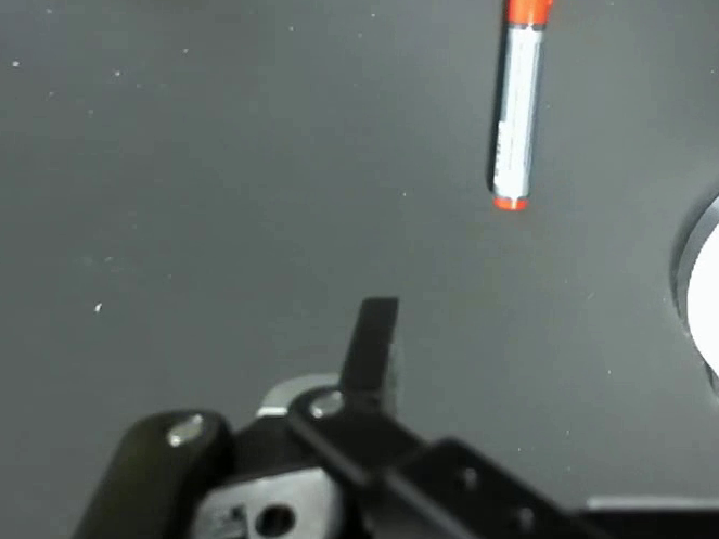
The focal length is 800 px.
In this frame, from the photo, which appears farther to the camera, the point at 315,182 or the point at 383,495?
the point at 315,182

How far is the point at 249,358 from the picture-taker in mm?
460

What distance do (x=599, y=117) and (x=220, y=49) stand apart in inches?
7.41

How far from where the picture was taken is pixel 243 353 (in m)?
0.458

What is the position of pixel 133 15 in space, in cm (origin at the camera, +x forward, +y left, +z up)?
(37.9, 10.2, 11.7)

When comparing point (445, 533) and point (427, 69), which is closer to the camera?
point (445, 533)

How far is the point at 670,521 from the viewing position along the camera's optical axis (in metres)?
0.092

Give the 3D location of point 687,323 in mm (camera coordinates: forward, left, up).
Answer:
(424, -182, -31)

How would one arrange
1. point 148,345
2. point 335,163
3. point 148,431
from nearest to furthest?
point 148,431
point 335,163
point 148,345

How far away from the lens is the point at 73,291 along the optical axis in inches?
17.49

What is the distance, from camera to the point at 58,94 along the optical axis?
398 millimetres

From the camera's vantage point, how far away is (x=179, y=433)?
0.110 m

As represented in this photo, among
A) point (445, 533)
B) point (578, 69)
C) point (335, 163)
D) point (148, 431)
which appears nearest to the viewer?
point (445, 533)

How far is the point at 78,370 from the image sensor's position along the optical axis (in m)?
0.466

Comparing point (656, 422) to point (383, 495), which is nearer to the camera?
point (383, 495)

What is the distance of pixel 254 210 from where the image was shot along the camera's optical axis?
42.0cm

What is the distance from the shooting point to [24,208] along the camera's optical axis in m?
0.424

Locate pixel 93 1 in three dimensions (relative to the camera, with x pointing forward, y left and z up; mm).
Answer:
(378, 119, 123)

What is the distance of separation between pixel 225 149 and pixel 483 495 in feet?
1.110

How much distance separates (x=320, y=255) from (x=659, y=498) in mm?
273

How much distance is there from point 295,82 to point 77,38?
100 mm

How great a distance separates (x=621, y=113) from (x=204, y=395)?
0.279m

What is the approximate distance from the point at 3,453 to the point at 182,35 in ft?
0.880
